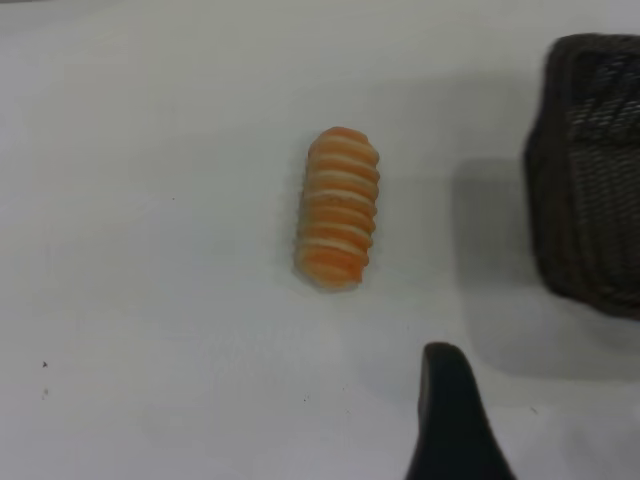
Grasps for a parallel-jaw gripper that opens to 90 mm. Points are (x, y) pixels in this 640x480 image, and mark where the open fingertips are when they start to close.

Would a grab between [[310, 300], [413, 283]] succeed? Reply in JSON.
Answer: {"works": false, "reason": "slips"}

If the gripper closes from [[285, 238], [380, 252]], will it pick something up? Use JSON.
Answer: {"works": true}

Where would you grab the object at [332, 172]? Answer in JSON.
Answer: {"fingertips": [[289, 202], [386, 217]]}

